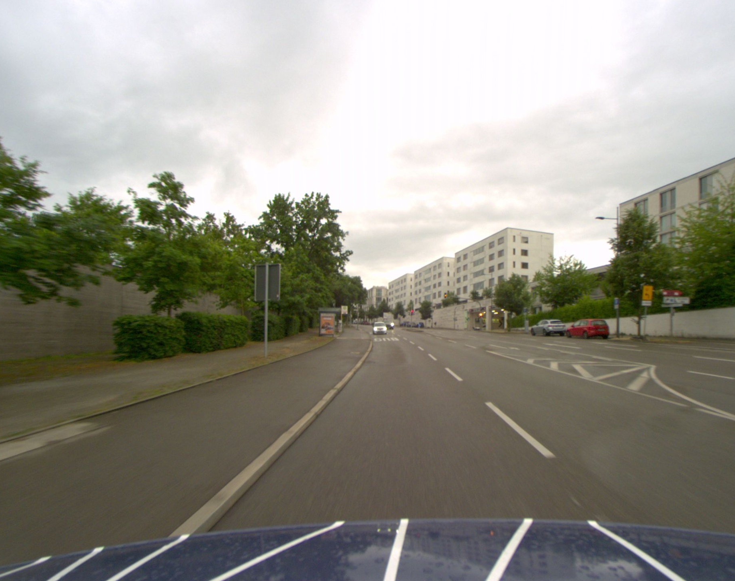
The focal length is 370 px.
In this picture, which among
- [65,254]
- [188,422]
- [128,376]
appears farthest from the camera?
[128,376]

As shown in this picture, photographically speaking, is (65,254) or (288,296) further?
(288,296)

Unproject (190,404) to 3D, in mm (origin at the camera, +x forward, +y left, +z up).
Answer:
(7651, 3558, -2363)

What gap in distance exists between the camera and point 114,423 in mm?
6275

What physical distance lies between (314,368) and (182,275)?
6.79 meters

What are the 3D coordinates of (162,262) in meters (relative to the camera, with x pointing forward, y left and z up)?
(15.09, 7.66, 0.93)

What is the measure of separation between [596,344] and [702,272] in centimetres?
855

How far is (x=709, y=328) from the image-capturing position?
22.8 metres

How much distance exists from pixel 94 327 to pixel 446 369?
14.9m

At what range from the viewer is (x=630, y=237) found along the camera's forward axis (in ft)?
77.6

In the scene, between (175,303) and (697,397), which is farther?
(175,303)

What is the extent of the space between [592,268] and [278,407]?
182 feet

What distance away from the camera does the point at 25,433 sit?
5657mm

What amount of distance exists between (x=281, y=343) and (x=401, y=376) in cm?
1603

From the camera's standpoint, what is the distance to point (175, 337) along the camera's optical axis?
50.4 feet

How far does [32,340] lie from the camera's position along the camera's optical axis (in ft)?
46.7

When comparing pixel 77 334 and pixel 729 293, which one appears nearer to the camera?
pixel 77 334

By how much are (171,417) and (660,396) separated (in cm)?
988

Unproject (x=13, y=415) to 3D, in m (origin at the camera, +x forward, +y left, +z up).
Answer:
(6.67, 5.94, -2.17)

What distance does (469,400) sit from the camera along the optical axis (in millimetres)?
7784

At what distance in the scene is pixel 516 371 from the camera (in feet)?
39.1

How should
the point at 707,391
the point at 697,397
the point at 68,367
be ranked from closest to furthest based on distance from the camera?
the point at 697,397
the point at 707,391
the point at 68,367

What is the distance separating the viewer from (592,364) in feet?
42.4
